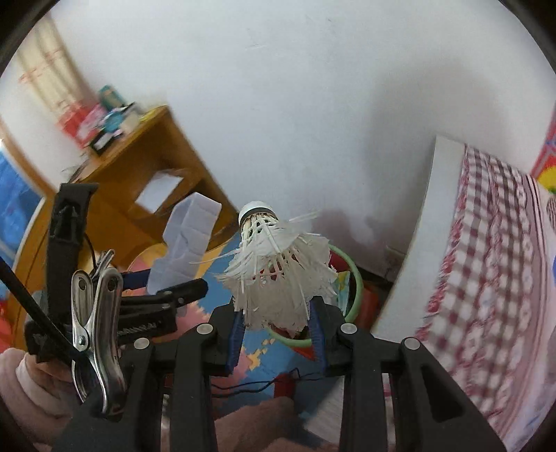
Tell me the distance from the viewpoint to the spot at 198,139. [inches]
about 28 inches
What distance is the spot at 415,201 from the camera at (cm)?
about 40 centimetres
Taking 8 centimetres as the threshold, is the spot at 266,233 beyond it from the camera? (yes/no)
yes
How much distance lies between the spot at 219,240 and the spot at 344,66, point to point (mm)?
about 1095 millimetres
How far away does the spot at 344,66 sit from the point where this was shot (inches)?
about 10 inches
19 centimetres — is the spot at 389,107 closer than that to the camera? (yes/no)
no
